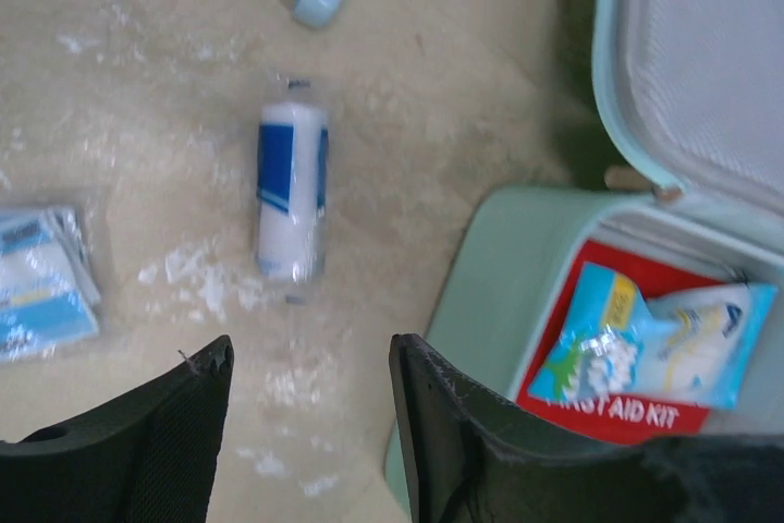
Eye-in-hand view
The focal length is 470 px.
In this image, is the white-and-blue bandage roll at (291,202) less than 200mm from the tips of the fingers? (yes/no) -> Yes
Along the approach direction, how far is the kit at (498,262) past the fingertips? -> It's 3.2in.
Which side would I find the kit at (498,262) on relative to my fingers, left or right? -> Confirmed: right.
